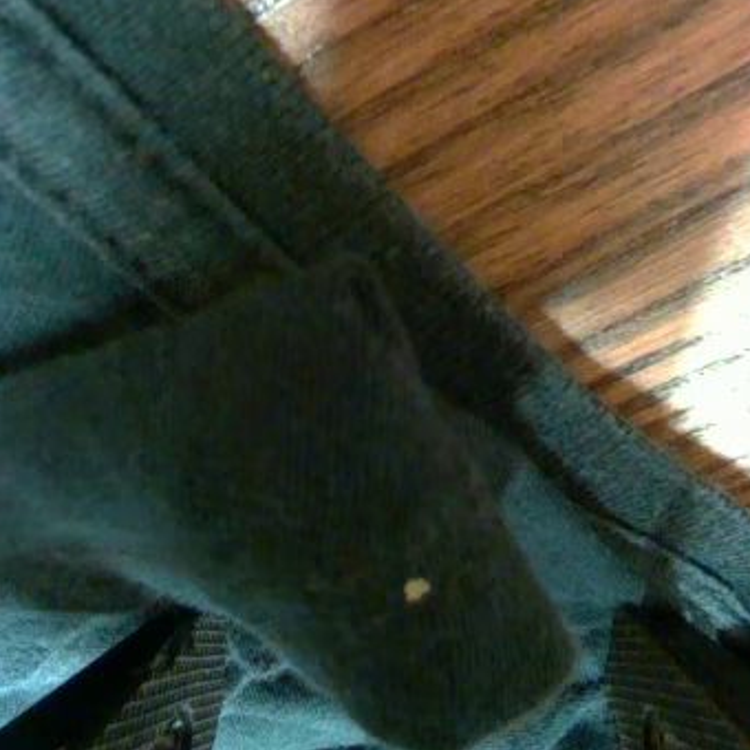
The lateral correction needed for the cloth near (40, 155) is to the left.
